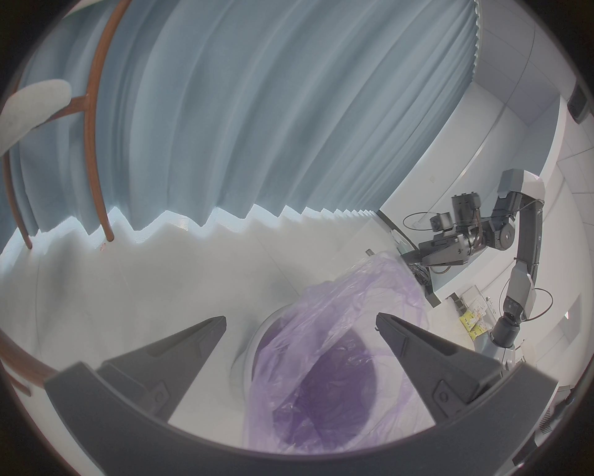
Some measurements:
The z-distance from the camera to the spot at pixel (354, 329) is 26 cm.
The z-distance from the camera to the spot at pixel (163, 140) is 28 cm.
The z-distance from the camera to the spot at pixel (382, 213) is 220 cm.
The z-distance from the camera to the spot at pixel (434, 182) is 168 cm.
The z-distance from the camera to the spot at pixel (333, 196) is 106 cm.
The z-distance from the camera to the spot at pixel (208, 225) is 56 cm.
